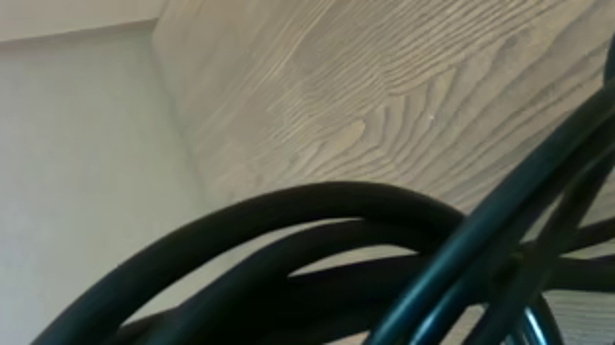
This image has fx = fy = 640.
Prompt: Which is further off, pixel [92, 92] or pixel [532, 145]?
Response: Pixel [92, 92]

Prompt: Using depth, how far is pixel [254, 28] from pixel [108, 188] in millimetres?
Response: Approx. 384 mm

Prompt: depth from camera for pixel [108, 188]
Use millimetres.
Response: Approx. 909 mm

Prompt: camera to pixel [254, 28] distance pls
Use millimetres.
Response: Approx. 631 mm

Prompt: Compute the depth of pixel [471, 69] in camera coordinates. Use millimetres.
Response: Approx. 377 mm

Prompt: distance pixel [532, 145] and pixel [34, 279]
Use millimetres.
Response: Approx. 696 mm

